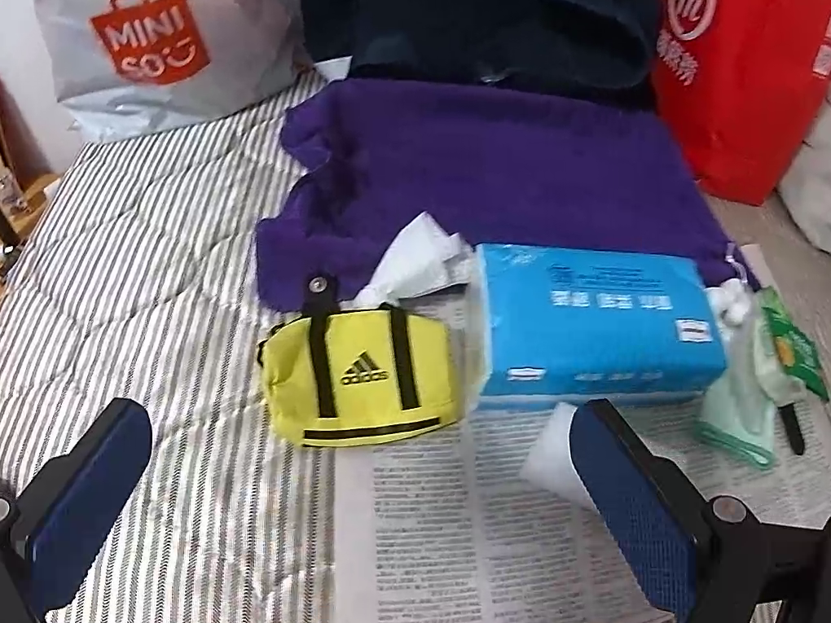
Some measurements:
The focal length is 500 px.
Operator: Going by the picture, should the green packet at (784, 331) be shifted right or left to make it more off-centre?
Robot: right
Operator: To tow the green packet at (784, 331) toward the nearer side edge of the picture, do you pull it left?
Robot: no
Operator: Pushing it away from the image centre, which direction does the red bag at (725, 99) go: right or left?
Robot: right
